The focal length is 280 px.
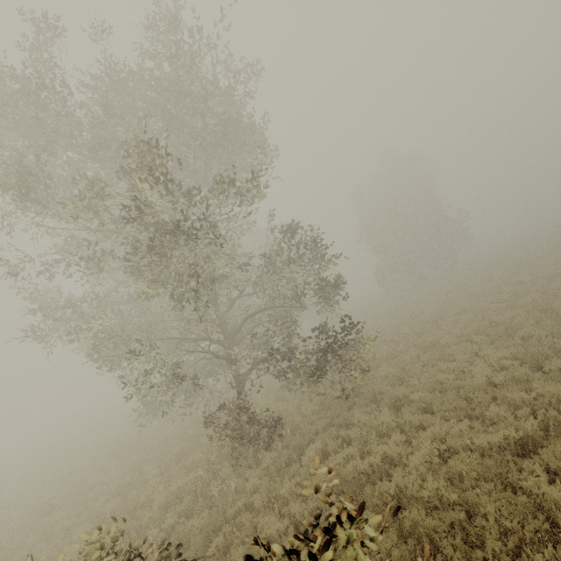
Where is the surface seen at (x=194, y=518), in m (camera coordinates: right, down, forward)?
(-2.54, 7.01, 8.26)

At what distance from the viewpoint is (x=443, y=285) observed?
28.4m

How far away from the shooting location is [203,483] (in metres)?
9.92

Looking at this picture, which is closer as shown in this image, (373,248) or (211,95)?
(211,95)

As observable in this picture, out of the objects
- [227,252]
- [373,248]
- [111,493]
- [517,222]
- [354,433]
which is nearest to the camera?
[354,433]

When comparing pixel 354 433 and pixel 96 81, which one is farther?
pixel 96 81

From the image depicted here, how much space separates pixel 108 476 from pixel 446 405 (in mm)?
15847

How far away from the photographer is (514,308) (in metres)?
14.3

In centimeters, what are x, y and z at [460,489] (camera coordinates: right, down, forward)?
(364, 423, 567)

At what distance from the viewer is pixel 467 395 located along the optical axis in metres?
8.38

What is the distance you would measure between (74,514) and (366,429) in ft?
40.1

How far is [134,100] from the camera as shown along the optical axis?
11.5 m

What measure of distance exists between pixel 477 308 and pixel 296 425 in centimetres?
1301

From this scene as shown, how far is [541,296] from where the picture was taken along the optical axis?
14633mm

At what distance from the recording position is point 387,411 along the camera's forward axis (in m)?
9.07

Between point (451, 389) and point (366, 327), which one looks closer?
point (451, 389)

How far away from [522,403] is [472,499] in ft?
11.3

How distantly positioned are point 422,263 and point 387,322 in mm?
20816

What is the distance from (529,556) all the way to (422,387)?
19.4 ft

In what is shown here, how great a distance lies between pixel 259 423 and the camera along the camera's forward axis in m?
10.2

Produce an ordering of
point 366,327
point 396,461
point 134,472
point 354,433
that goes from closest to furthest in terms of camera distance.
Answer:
point 396,461 → point 354,433 → point 134,472 → point 366,327

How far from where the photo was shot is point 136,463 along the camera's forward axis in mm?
13547
